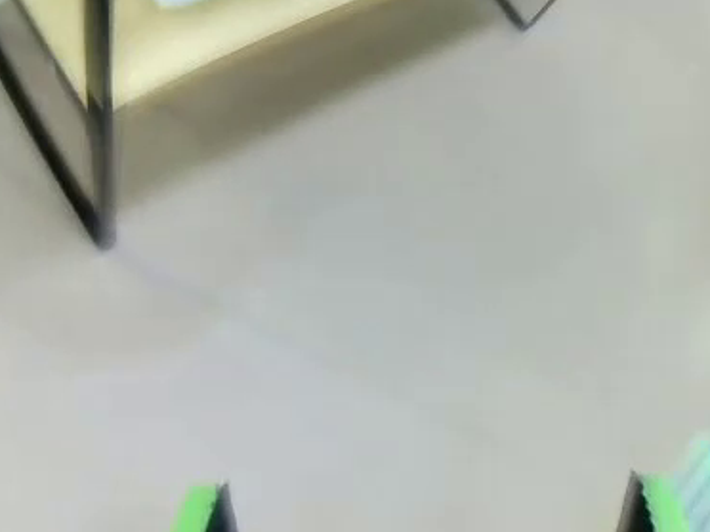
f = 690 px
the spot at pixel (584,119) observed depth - 586mm
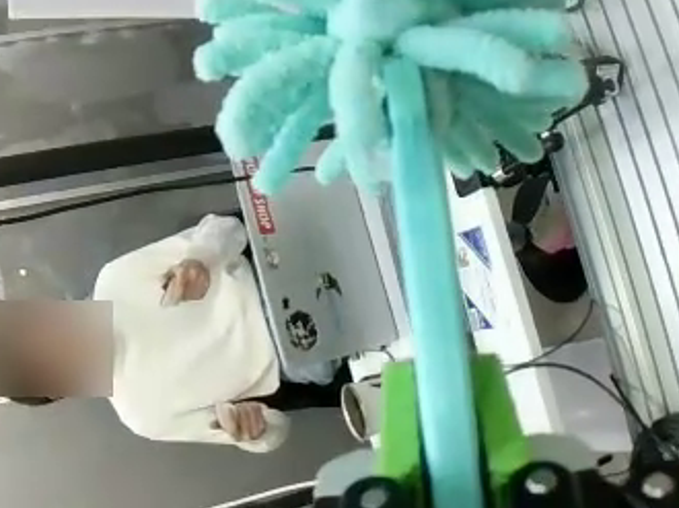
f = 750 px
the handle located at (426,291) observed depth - 128mm
